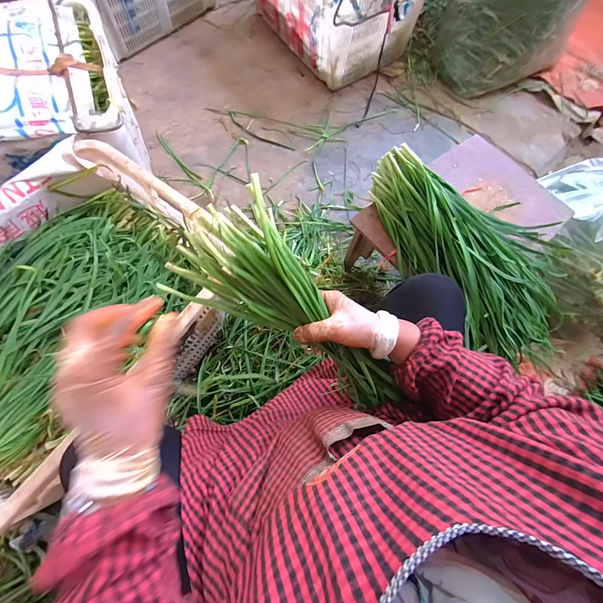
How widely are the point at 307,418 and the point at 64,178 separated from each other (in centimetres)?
70.8

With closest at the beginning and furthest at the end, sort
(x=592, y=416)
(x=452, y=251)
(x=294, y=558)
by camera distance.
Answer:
(x=294, y=558)
(x=592, y=416)
(x=452, y=251)

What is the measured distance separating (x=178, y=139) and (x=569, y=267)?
133.9cm

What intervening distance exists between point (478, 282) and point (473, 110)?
101.7cm

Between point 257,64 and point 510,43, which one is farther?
point 257,64

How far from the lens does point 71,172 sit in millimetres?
626

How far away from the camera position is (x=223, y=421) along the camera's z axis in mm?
775

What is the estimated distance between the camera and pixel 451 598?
0.18 meters

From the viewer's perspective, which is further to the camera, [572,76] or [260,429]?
[572,76]

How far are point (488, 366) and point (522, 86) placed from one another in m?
1.50

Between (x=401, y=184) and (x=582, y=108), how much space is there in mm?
1273

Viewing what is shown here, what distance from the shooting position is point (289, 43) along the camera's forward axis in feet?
4.05

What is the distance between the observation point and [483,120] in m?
1.22

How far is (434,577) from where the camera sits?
196 mm

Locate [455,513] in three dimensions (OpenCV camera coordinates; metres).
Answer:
(0.094, 0.129, 0.181)

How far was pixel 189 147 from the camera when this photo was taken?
1.11 meters

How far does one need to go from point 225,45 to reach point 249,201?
803 mm

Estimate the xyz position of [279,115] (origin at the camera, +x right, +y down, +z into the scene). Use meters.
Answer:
(-0.087, -0.733, 1.176)

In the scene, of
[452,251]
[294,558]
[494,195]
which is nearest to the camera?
[294,558]

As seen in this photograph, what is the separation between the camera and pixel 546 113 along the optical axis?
1.21 m

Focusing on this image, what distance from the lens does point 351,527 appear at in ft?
0.71

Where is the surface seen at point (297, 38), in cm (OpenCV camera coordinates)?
(-1.7, -104.5, 118.7)

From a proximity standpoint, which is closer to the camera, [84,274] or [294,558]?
[294,558]
